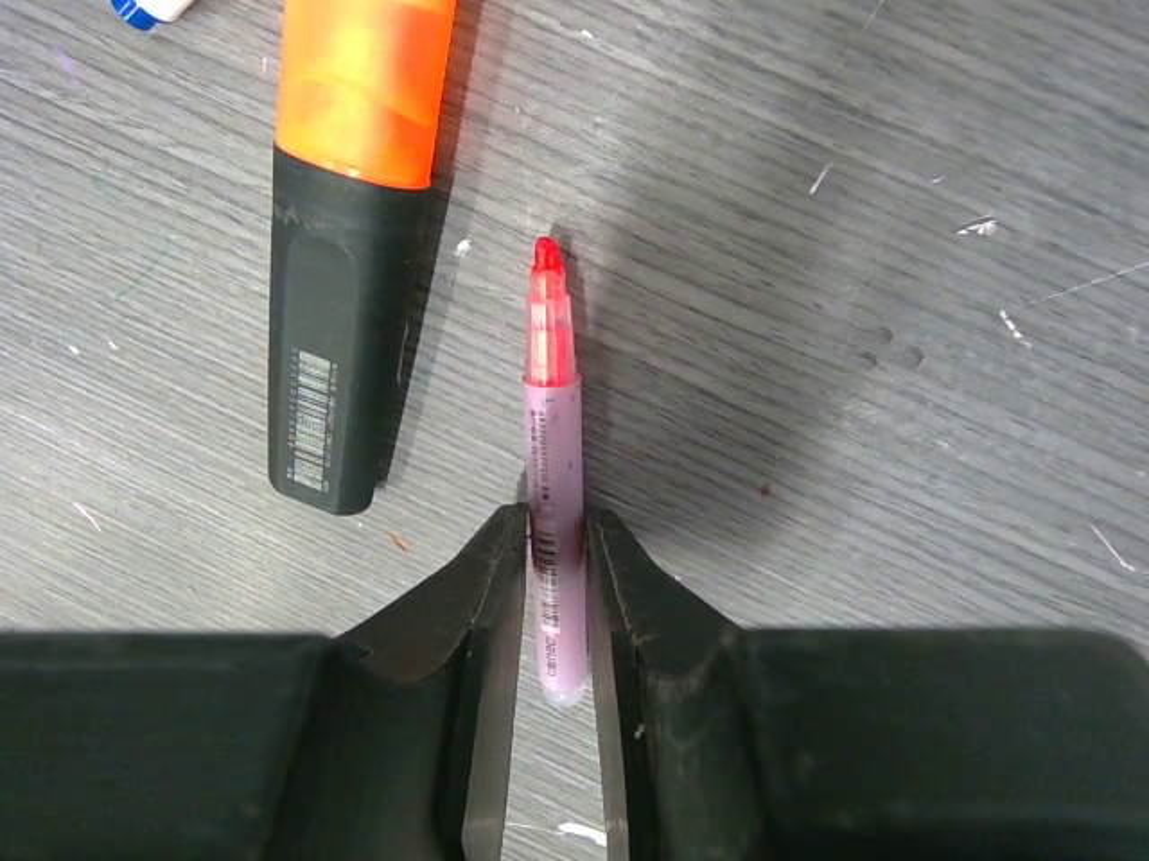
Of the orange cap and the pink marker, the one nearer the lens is the orange cap.
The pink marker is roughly 1.1 cm across.
